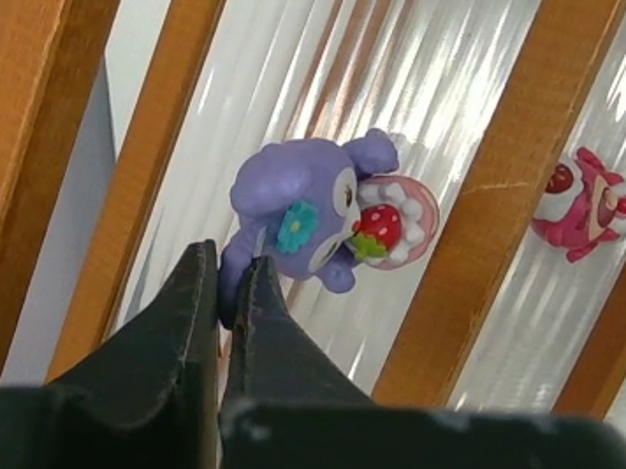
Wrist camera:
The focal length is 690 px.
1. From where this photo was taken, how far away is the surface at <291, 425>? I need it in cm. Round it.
3 centimetres from the camera.
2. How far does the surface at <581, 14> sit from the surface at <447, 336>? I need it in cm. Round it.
That's roughly 10 centimetres.
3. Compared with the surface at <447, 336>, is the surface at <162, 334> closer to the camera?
yes
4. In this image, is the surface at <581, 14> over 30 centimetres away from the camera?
no
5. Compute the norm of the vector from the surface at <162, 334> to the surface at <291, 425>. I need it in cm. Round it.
About 7 centimetres.
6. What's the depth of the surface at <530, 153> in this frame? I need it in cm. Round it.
Roughly 19 centimetres.
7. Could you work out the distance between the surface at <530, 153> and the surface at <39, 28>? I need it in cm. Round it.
Close to 14 centimetres.
